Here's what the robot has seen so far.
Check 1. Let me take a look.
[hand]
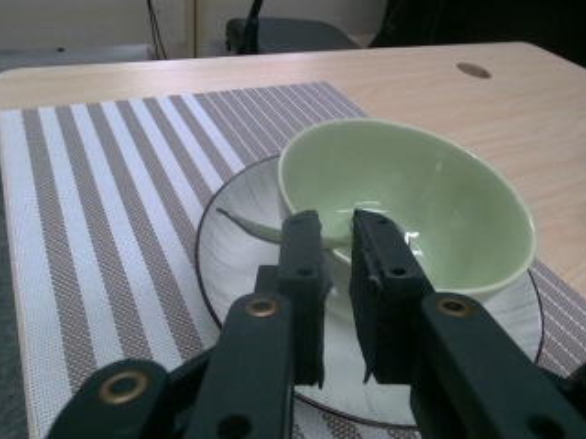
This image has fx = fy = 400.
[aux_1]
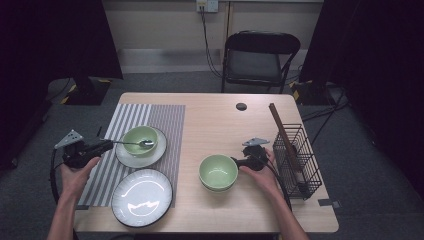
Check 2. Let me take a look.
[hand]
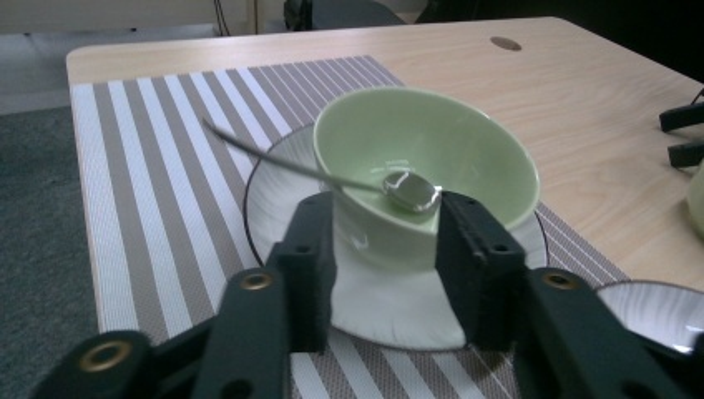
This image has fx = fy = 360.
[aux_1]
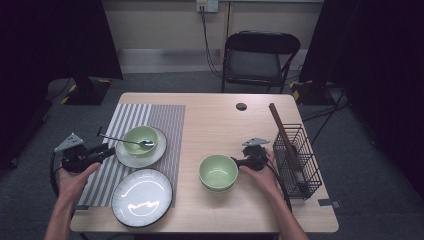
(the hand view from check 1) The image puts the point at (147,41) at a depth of 138.3 cm.
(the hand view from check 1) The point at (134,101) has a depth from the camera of 34.4 cm.
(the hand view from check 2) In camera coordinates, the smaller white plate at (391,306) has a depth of 19.9 cm.
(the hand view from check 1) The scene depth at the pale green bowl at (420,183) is 23.3 cm.
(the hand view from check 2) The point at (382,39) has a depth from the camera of 48.2 cm.
